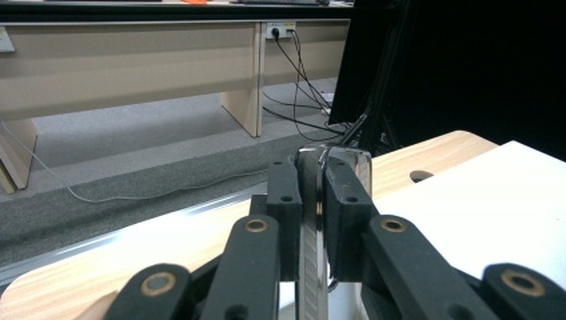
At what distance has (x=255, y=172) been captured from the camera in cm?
155.2

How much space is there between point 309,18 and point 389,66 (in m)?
0.484

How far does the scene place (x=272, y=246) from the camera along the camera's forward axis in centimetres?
6.4

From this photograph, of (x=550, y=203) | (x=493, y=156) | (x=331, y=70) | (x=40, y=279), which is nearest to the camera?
(x=40, y=279)

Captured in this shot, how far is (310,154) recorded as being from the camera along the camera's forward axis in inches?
4.18

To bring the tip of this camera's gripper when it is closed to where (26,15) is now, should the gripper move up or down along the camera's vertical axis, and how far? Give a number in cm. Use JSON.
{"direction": "up", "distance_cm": 35.9}

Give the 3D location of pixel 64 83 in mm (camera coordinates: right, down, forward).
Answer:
(-926, -328, 1221)

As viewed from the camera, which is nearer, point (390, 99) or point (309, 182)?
point (309, 182)

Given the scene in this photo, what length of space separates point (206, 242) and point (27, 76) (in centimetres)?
129.7

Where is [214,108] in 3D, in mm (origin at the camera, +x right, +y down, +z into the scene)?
(-510, -386, 2163)

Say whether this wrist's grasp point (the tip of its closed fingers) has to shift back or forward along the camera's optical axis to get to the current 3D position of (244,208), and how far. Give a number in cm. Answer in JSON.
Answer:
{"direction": "forward", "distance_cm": 28.5}

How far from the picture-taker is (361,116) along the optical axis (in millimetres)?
1555

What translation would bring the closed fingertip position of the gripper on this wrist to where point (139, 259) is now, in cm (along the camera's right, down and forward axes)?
(-17.0, 10.4, 21.0)

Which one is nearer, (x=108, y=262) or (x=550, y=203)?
(x=108, y=262)

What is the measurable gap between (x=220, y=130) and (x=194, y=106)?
0.437m

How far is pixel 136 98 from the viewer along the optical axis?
1.396 meters

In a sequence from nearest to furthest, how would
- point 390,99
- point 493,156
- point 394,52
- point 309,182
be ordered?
point 309,182 < point 493,156 < point 394,52 < point 390,99

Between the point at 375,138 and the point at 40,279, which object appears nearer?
the point at 40,279

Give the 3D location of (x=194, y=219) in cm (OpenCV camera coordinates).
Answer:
(-11.6, 7.7, 37.9)

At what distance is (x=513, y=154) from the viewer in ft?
1.706

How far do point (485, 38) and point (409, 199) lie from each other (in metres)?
1.003

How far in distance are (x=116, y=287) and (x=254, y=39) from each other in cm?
141.7

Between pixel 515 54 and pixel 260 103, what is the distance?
119.2 cm

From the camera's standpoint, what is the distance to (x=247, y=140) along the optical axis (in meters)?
1.820

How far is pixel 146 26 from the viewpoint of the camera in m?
1.249

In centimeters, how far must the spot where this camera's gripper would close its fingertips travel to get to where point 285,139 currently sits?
174.7

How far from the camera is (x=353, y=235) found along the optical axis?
0.257ft
